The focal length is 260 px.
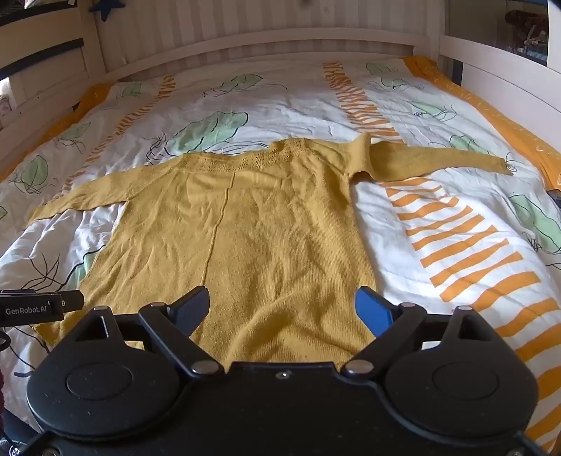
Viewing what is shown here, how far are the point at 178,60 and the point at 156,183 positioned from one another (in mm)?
1058

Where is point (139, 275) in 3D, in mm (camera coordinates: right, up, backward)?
(-173, -49, -273)

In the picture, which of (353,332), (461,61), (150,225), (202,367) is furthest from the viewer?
(461,61)

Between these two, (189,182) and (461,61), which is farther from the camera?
(461,61)

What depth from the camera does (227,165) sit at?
447 millimetres

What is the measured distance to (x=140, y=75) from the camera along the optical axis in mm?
1066

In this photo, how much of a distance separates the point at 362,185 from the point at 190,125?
570 mm

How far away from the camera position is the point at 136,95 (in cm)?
103.3

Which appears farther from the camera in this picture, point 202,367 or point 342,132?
point 342,132

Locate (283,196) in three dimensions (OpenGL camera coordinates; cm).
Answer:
(-0.2, 4.9, -34.3)

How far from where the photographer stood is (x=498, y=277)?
0.547 ft

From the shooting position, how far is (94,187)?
47.1 centimetres

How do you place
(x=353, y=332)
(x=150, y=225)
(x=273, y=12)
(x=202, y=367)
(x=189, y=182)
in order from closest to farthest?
(x=202, y=367), (x=353, y=332), (x=150, y=225), (x=189, y=182), (x=273, y=12)

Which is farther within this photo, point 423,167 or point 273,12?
point 273,12

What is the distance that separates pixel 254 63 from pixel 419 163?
1059 millimetres

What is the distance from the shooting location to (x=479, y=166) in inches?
14.45

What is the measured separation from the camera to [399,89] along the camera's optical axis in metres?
0.736

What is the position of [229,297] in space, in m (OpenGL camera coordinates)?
(-0.050, -0.058, -0.229)

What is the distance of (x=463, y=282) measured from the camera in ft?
0.609

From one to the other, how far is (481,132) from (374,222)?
19.39 inches

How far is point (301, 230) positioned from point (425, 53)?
51.18 inches

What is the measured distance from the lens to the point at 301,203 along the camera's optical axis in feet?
1.064

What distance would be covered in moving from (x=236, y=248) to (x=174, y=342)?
21.3 cm
